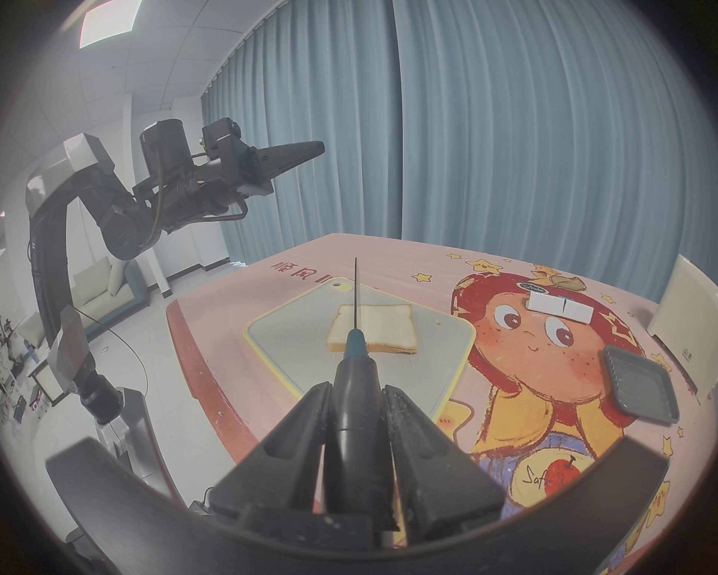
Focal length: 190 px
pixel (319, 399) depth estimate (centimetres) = 7.6
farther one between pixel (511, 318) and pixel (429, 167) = pixel (429, 167)
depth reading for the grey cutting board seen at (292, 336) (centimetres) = 23.3
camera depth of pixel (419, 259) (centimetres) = 44.1
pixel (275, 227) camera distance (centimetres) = 181.8
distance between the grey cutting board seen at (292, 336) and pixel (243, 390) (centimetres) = 8.7
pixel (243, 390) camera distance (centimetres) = 16.4
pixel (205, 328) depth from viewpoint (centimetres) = 25.3
